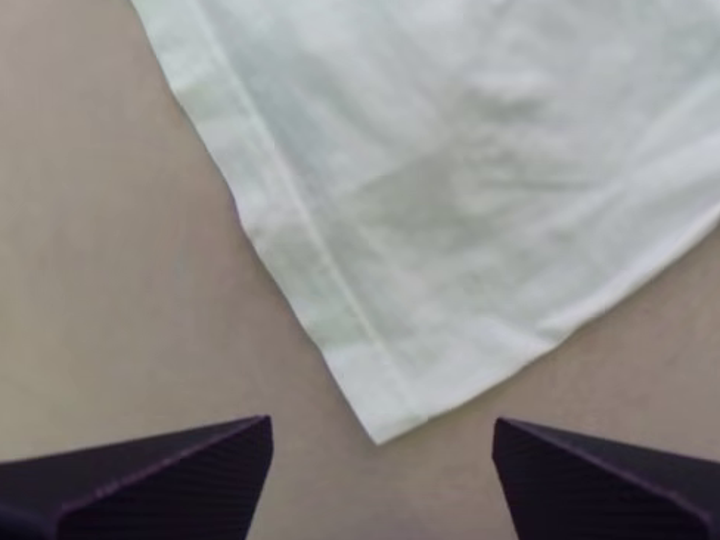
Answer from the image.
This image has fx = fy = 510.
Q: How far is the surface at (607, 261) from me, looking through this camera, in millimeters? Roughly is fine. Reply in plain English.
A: Estimated at 177 mm.
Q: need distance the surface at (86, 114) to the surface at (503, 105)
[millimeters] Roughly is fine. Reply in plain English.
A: 149 mm
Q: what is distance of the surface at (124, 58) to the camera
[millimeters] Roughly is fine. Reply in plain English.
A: Close to 157 mm.
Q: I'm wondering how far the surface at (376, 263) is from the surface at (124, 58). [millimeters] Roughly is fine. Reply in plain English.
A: They're about 118 mm apart.
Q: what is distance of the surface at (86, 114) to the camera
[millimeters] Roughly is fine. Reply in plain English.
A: That's 160 mm.
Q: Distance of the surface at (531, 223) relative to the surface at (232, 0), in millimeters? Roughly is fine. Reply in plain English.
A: It comes to 131 mm.
